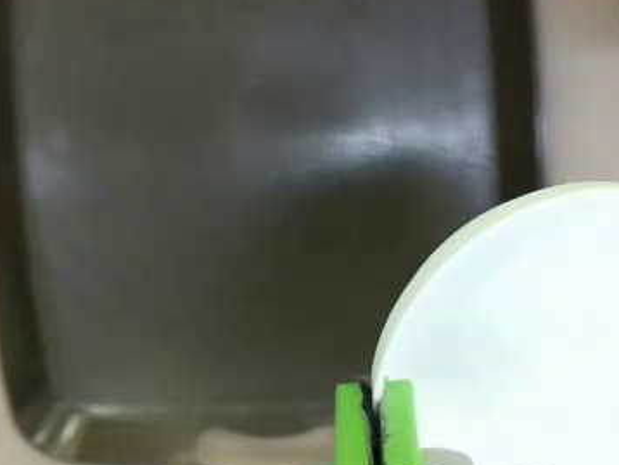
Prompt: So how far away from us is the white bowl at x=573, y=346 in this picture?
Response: 15.3 centimeters from the camera.

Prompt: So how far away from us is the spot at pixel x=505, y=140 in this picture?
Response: 31.3 centimeters from the camera.

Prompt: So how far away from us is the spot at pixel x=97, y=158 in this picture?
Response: 29.3 centimeters from the camera.

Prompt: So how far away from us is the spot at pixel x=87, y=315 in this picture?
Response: 30.7 centimeters from the camera.

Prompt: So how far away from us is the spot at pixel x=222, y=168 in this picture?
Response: 30.0 centimeters from the camera.

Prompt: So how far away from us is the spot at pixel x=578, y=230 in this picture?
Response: 13.8 centimeters from the camera.

